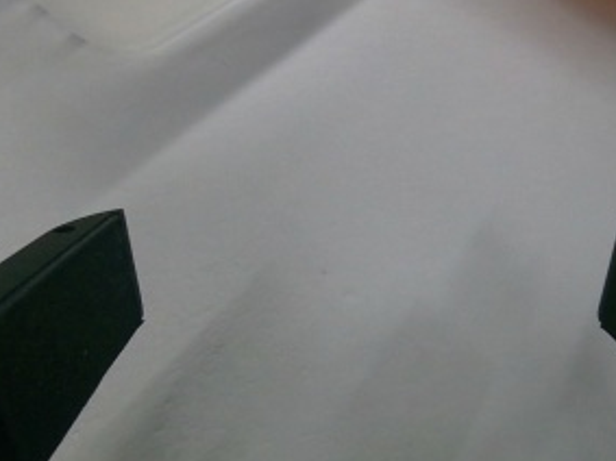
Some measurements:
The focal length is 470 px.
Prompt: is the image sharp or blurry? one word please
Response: blurry

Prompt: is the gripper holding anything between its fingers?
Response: no, nothing between them

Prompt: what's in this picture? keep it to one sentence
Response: two dark gripper fingers at the left and right edges over a mostly bare, pale surface with soft shadows, plus a bit of something pale at the top left and an orange-brown patch at the top right.

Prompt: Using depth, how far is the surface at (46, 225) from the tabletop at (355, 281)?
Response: The distance separating the surface at (46, 225) and the tabletop at (355, 281) is roughly 3.5 inches.

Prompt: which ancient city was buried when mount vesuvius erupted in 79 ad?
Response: pompeii

